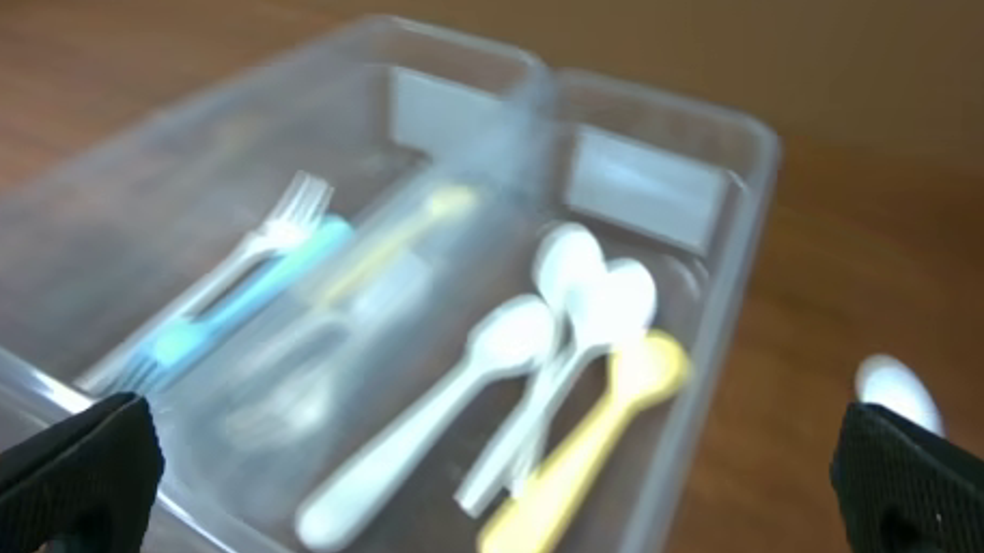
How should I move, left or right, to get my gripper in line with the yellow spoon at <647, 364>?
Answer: right
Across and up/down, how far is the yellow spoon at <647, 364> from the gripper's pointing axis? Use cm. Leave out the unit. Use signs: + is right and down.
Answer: [7.3, 15.6]
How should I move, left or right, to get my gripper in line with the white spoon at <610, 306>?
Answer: right
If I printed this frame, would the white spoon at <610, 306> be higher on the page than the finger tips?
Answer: yes
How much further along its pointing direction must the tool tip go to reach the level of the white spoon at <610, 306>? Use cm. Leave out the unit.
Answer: 23.1
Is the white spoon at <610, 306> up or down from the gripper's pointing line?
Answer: down
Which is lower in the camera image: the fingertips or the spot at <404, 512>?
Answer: the spot at <404, 512>
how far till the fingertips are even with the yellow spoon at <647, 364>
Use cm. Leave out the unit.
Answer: 20.2
